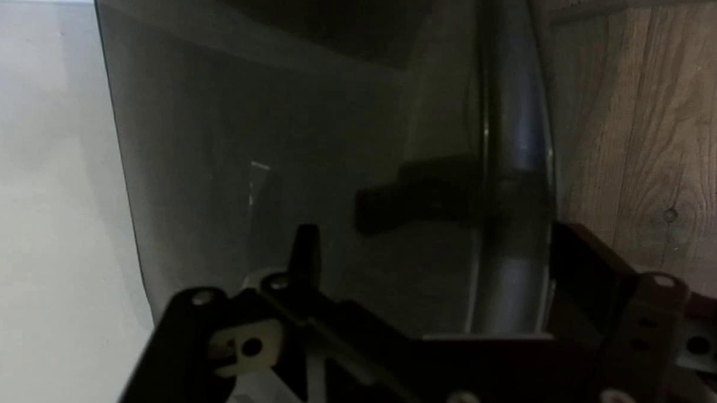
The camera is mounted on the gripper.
* **measured depth of point <691, 34>:** 51 cm
* **measured depth of point <8, 295>:** 35 cm
* **measured depth of point <692, 18>:** 50 cm
* **measured depth of point <686, 31>:** 51 cm
* **measured depth of point <115, 322>:** 43 cm
